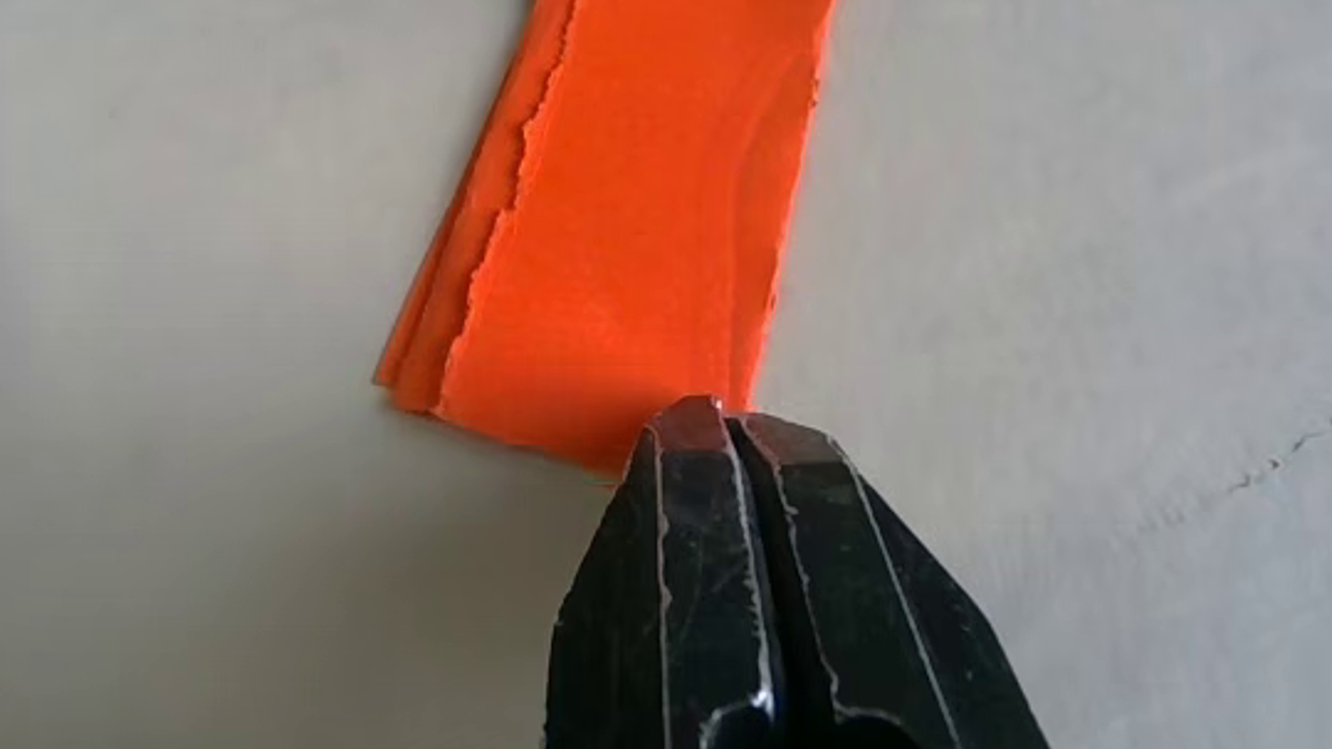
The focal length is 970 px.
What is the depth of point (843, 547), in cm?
6.9
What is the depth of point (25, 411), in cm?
11.0
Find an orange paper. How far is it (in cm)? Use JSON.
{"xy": [599, 275], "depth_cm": 11.5}
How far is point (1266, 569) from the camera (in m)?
0.104
